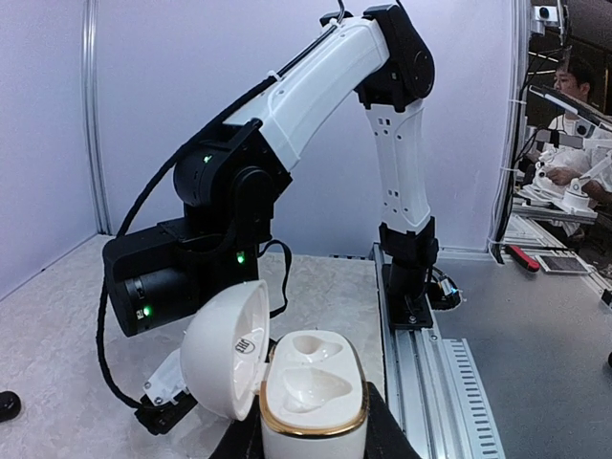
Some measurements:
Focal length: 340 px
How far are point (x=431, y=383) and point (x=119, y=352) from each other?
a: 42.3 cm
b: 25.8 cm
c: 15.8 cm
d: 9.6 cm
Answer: a: 42.3 cm
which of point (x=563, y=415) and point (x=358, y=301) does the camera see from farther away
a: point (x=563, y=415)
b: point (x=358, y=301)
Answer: b: point (x=358, y=301)
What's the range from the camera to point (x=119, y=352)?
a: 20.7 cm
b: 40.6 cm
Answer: b: 40.6 cm
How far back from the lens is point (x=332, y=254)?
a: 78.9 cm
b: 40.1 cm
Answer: a: 78.9 cm
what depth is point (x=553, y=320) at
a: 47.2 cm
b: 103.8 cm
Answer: a: 47.2 cm
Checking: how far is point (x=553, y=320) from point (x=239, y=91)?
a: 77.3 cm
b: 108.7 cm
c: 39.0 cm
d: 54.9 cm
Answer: a: 77.3 cm
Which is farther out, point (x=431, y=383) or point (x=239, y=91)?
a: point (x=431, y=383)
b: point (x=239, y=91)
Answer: b: point (x=239, y=91)
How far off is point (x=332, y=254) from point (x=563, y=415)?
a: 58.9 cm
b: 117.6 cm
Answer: a: 58.9 cm
